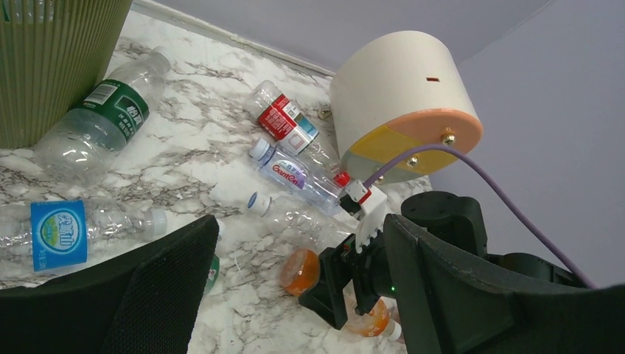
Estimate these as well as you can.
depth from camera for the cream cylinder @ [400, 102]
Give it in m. Roughly 0.472 m from the viewpoint.
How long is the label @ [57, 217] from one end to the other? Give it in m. close to 0.060 m
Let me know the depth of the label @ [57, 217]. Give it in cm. Roughly 28.9 cm from the viewpoint.
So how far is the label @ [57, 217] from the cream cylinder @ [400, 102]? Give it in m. Approximately 0.431 m.
